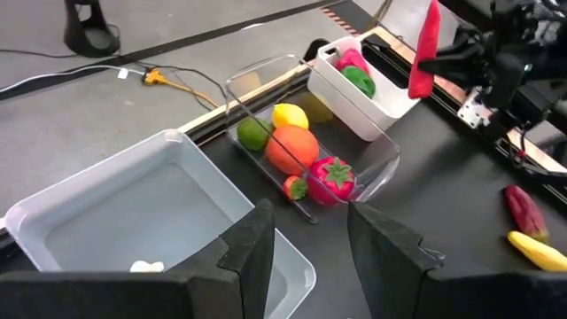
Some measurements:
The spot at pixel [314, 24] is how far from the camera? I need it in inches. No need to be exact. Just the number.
97
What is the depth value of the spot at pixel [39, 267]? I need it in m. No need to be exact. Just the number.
0.26
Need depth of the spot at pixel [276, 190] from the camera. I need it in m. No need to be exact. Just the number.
0.43
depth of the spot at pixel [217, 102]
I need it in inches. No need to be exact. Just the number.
65
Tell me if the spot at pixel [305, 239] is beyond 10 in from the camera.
Yes.
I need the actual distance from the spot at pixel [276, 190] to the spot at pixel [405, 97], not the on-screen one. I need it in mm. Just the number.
331
